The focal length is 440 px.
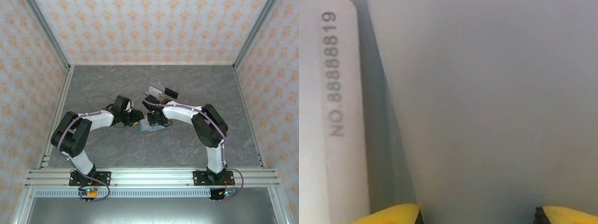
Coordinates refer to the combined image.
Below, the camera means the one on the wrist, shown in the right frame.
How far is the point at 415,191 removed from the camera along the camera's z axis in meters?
0.092

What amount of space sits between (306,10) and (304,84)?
14mm

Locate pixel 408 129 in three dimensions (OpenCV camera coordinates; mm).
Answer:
(-8, 3, 86)

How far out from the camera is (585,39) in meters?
0.076

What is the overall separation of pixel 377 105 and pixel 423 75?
13 millimetres

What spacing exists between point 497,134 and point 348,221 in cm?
3.7

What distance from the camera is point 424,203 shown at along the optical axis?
0.299 ft

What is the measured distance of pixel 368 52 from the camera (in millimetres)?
85

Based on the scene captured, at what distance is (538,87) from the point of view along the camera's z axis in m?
0.080

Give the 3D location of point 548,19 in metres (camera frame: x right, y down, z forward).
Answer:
(0.018, -0.017, 0.076)

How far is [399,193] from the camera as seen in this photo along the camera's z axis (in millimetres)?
96

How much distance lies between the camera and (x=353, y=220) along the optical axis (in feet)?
0.316

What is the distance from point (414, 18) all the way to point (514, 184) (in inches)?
1.48

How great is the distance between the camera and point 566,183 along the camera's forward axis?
8.6cm

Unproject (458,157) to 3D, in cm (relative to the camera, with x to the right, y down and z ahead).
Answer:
(0.2, 0.9, 8.7)

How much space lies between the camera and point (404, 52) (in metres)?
0.081

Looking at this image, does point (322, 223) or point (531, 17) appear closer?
point (531, 17)
